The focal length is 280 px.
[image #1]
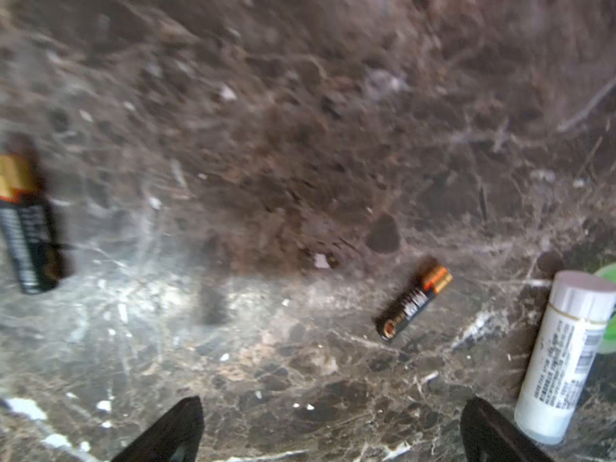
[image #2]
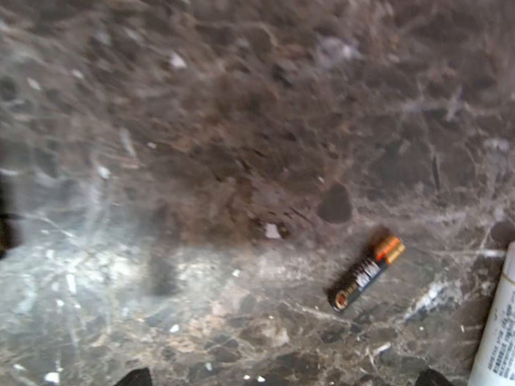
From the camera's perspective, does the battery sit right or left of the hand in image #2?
right
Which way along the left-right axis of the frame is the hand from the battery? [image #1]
left
